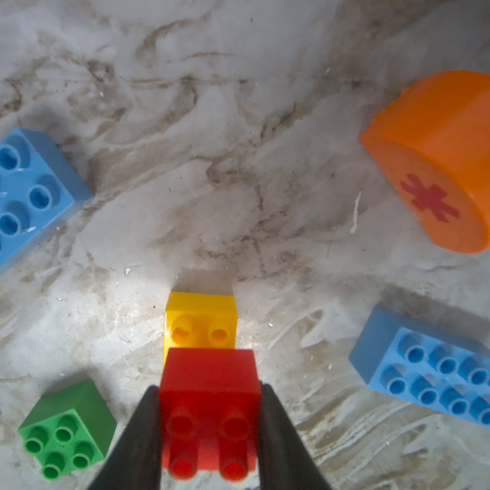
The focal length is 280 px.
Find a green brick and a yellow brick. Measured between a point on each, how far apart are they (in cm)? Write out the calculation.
Green brick: pixel (68, 427), depth ≈ 12.8 cm
Yellow brick: pixel (201, 317), depth ≈ 11.8 cm
Gap in the image plane ≈ 8.1 cm
Depth gap = 12.8 - 11.8 = 1.0 cm
Distance = sqrt(gap in the image plane^2 + depth gap^2) = sqrt(8.1^2 + 1.0^2) = 8.2 cm
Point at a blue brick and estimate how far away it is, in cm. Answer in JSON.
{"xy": [22, 191], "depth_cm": 10.5}
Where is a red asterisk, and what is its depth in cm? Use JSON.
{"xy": [430, 194], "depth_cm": 10.6}
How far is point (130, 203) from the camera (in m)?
0.13
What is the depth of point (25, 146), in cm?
10.1
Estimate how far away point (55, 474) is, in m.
0.14
